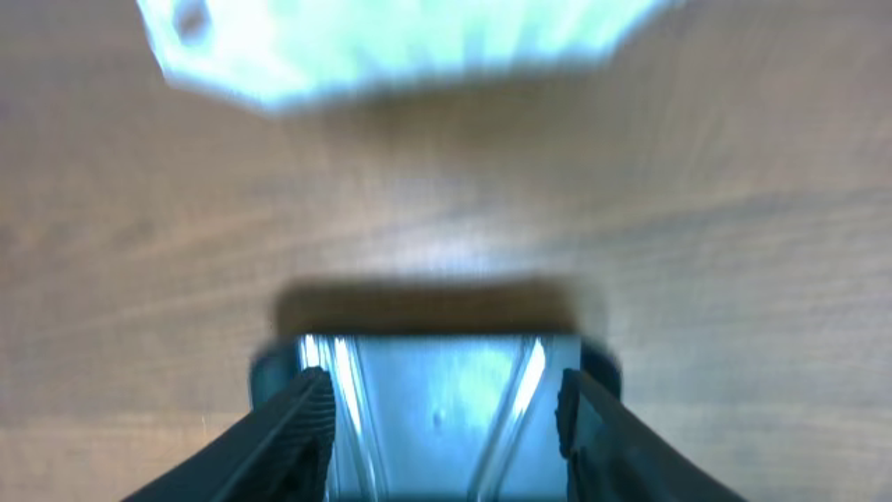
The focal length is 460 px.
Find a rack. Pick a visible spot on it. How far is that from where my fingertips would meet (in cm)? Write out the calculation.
Where the fingertips would meet: pixel (445, 395), depth ≈ 9.9 cm
Rack: pixel (392, 43), depth ≈ 20.6 cm
Ahead = object depth - fingertip depth = 20.6 - 9.9 = 10.7 cm
Right of the fingertips ≈ -2.4 cm
Down from the fingertips ≈ -12.6 cm
Total distance = √(ahead² + right² + down²) = √(10.7² + (-2.4)² + (-12.6)²) = 16.7 cm
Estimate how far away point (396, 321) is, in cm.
25.8
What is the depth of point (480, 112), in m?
0.241
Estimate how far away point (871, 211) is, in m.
0.237
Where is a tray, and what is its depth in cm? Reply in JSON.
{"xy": [435, 335], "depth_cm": 25.8}
